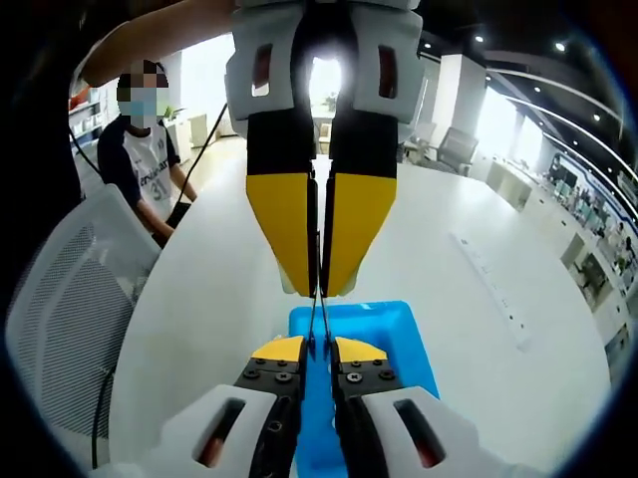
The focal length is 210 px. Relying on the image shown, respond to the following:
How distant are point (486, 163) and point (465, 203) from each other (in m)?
2.546

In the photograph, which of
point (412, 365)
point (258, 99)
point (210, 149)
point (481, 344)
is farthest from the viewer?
point (210, 149)

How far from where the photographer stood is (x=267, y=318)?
0.231 meters

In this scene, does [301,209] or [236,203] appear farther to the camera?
[236,203]

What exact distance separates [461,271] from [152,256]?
53.8 cm

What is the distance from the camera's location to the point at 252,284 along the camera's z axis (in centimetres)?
26.8

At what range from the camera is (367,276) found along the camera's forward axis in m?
0.296

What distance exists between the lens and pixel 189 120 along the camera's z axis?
2.766 metres

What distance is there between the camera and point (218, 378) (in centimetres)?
16.5

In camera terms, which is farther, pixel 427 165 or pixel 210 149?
pixel 210 149

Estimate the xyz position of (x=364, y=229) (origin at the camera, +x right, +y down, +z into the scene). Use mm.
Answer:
(14, -5, 69)

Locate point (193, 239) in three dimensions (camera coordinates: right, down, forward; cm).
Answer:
(-22.3, -0.7, 32.3)

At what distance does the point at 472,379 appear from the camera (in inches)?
6.63

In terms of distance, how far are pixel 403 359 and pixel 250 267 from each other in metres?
0.231

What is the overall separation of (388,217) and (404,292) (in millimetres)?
192

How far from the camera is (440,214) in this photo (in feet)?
1.528

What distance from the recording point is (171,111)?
2474 millimetres
